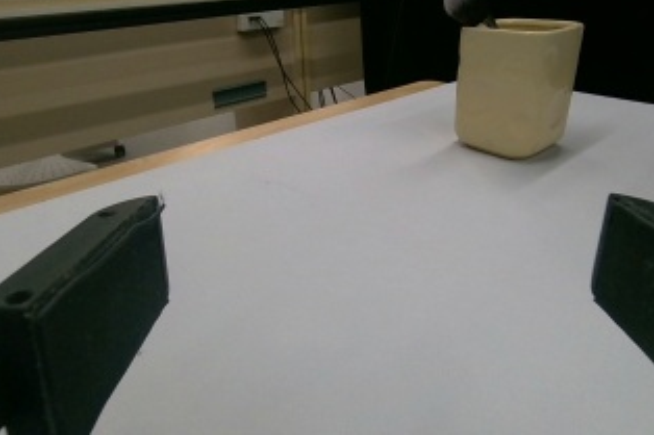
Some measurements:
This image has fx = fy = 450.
**Not the length, the width: how wide is the cup at x=517, y=65?**
~9.7 cm

